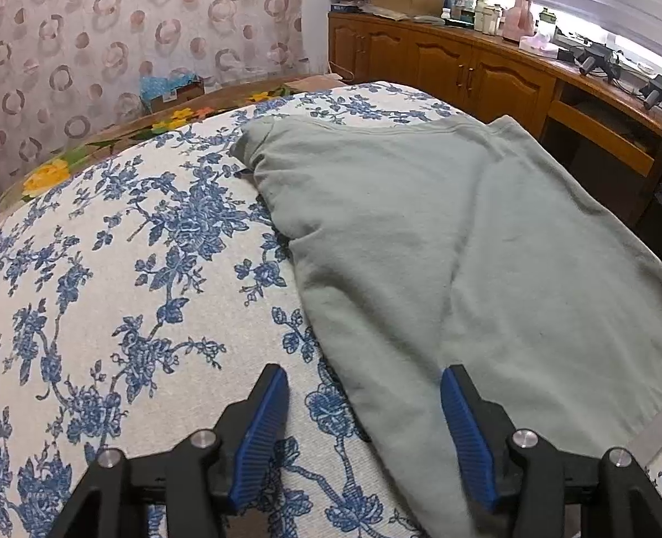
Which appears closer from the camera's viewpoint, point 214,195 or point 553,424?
point 553,424

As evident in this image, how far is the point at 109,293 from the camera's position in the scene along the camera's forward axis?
159 mm

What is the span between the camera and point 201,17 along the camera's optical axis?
1388 millimetres

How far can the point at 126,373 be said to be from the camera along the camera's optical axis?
128 mm

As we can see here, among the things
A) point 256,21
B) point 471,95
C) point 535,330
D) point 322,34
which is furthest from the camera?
point 322,34

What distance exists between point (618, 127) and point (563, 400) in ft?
3.791

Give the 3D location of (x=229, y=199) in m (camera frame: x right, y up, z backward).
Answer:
(-0.065, 0.044, -0.206)

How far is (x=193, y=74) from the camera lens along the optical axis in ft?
5.225

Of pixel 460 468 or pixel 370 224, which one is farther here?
pixel 370 224

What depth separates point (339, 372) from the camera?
0.382 ft

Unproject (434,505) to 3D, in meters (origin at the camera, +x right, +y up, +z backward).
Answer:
(0.030, -0.072, -0.081)

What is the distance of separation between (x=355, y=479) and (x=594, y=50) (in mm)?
1420

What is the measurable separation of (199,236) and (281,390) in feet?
0.368

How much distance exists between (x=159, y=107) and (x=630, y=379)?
1888mm

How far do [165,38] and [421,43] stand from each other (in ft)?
4.413

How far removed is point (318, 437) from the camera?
111mm

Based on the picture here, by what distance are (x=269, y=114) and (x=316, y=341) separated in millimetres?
247

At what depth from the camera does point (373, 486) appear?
9.8cm

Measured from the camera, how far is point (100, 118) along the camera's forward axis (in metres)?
1.450

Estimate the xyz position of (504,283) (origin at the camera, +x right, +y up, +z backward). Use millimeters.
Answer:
(80, -6, -143)

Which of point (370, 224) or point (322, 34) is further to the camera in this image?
point (322, 34)

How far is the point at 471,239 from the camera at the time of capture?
163 mm

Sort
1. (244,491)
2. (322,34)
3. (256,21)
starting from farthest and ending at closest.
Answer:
(322,34) > (256,21) > (244,491)
